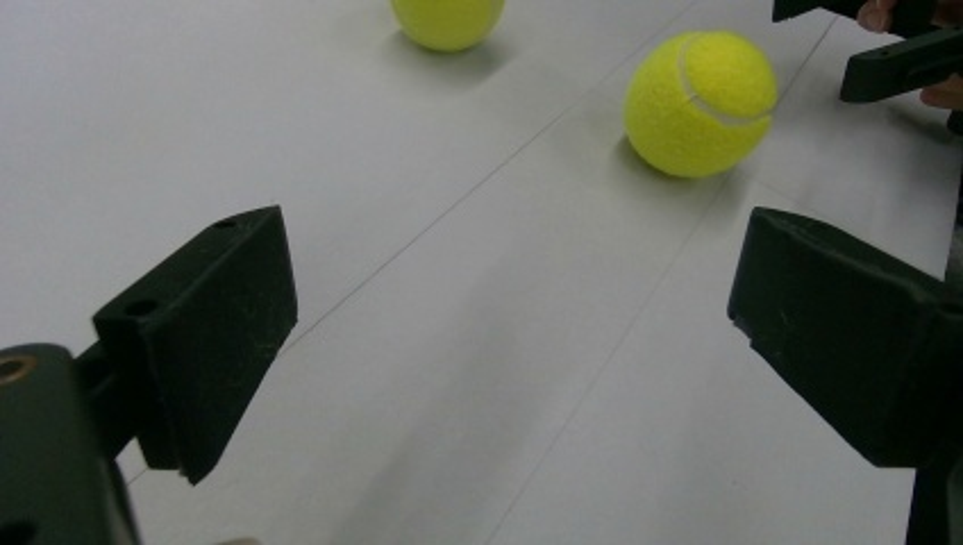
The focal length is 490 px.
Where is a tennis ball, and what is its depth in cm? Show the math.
Position in the image: (700, 96)
Opposite edges: (700, 32), (700, 175)
Apparent size = 175 - 32 = 143 px
Real size ≈ 6.3 cm
Distance from the camera = focal length * real size / apparent size = 490 * 6.3 / 143 = 21.6 cm
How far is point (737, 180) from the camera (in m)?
0.262
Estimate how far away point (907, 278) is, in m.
0.064
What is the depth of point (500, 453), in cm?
16.1
